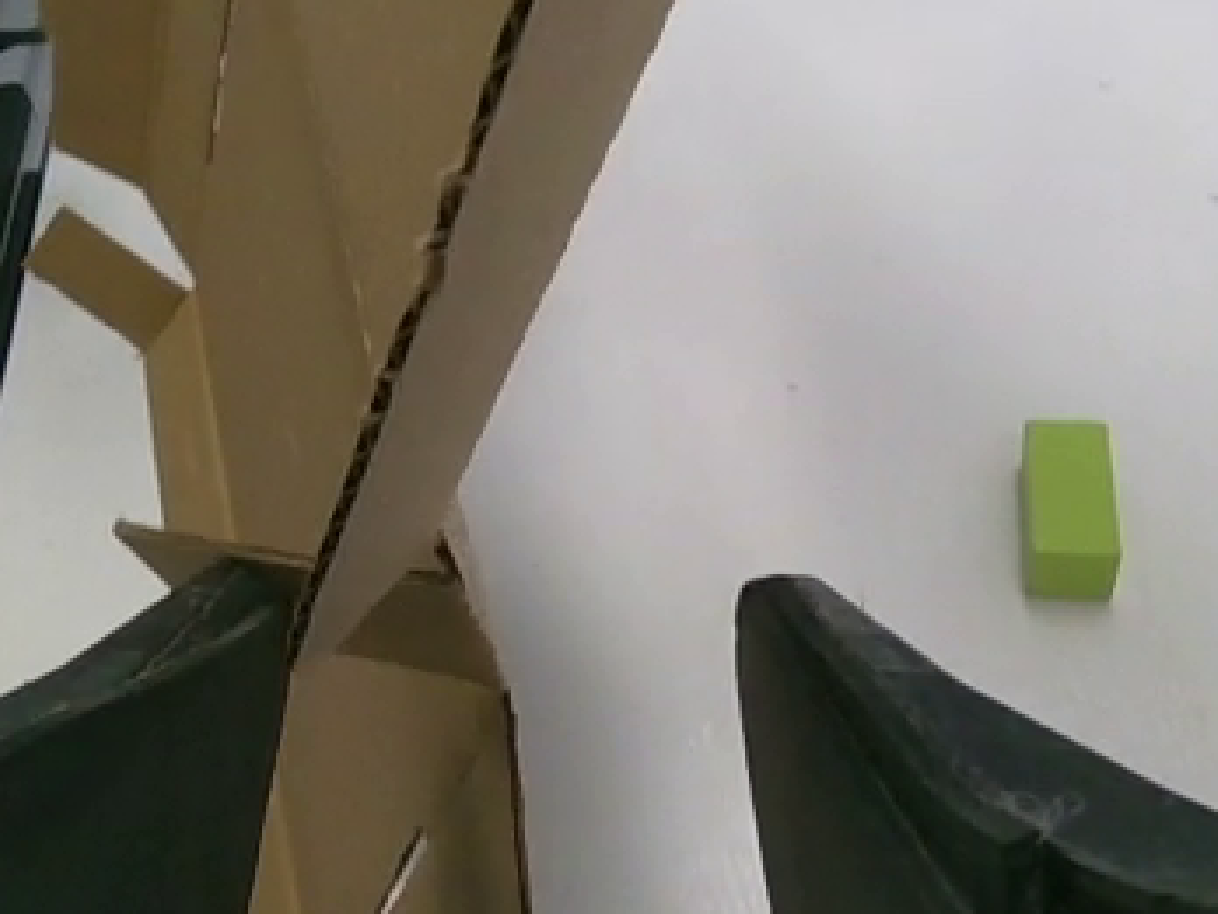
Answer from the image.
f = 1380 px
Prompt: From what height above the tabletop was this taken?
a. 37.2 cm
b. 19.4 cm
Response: a

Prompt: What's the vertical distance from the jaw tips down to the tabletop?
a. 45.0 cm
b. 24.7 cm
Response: b

